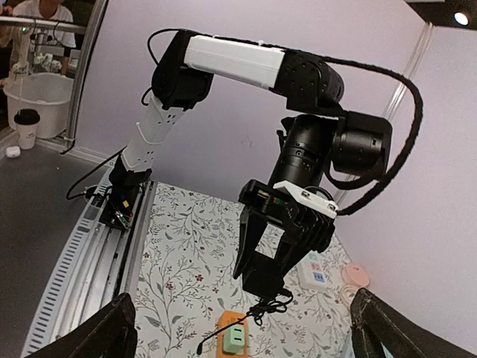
Prompt: What's the straight-line gap from fingertip to the orange power strip @ (x=229, y=317)? Tell me briefly.
Response: About 40.9 centimeters straight-line.

Prompt: What's the straight-line gap from fingertip to the green plug @ (x=234, y=337)? Tell me briefly.
Response: About 33.9 centimeters straight-line.

